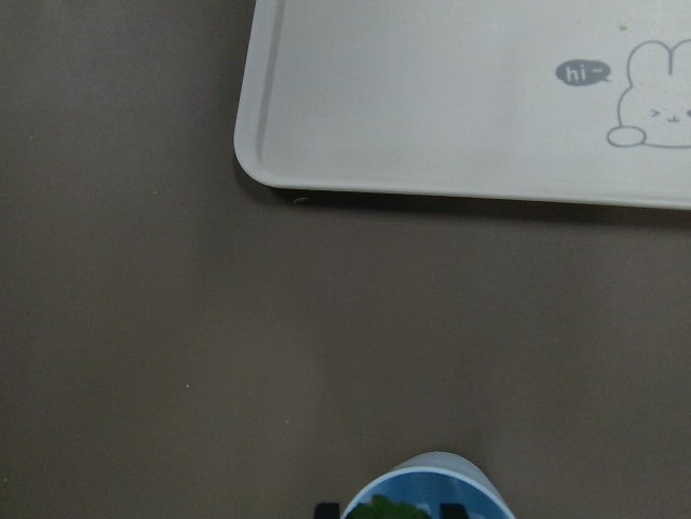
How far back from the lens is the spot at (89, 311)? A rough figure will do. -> 0.33 m
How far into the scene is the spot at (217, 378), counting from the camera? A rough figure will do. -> 0.30 m
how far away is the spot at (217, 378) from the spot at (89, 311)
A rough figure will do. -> 0.10 m
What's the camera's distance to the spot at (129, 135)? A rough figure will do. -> 0.35 m
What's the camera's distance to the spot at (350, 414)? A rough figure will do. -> 0.28 m
